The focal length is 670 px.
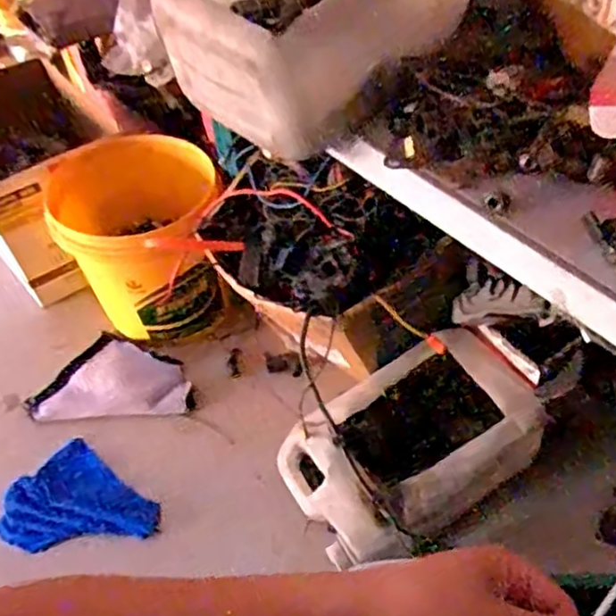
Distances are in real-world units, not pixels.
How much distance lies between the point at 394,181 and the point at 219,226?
353 mm

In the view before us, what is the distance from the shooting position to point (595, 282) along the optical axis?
627 millimetres

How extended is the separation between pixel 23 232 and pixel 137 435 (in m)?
0.383

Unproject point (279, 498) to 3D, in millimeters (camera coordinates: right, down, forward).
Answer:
(-40, 297, 1029)

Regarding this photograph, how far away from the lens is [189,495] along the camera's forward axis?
3.491 feet

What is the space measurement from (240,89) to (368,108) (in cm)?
14.5

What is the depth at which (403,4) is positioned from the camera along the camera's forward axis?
0.759 metres

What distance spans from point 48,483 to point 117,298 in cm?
29.8

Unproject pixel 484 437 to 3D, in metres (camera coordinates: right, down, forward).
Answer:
(0.244, 0.180, 0.883)

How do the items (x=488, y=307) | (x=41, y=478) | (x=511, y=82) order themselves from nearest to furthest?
1. (x=511, y=82)
2. (x=488, y=307)
3. (x=41, y=478)

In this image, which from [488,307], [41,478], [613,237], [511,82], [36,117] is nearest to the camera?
[613,237]

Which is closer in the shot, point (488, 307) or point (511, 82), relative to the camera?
point (511, 82)

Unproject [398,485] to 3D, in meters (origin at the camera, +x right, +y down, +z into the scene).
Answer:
(0.125, 0.243, 0.883)

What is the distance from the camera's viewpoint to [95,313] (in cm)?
126.3

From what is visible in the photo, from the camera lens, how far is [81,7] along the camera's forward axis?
1254 millimetres

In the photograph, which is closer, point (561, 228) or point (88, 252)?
point (561, 228)

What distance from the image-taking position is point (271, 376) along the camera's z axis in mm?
1116

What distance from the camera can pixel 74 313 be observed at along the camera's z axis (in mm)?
1270

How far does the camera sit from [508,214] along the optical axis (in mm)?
673

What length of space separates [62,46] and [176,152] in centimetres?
36.2

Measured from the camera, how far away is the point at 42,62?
132.2 cm

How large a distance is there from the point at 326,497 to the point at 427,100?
0.528 m

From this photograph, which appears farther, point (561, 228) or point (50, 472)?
point (50, 472)
